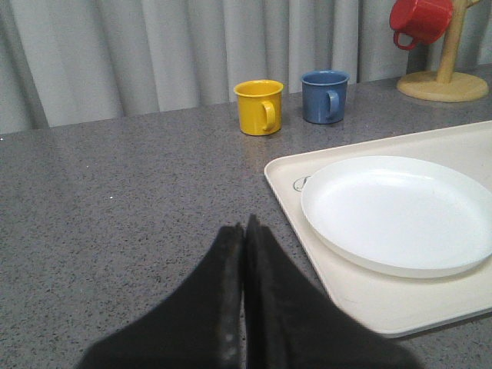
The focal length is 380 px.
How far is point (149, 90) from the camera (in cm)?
71.2
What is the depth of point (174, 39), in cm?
67.1
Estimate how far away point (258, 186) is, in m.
0.47
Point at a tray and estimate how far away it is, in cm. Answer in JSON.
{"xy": [397, 307], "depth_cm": 29.4}
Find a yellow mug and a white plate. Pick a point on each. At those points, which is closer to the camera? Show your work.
Yellow mug: pixel (258, 96), depth ≈ 55.9 cm
White plate: pixel (403, 217), depth ≈ 38.7 cm
Depths: 38.7 < 55.9
Closer to the camera: white plate
